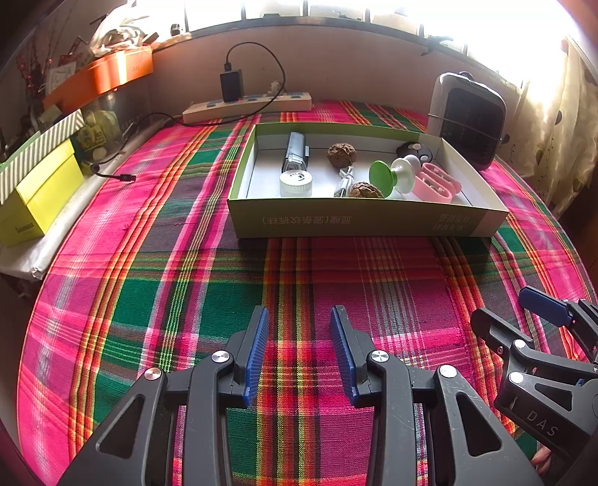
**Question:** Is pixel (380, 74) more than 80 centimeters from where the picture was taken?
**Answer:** no

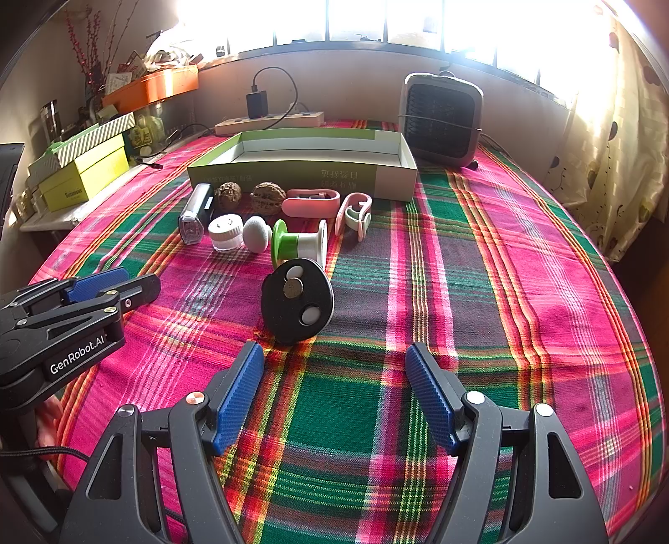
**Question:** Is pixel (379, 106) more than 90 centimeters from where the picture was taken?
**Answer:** no

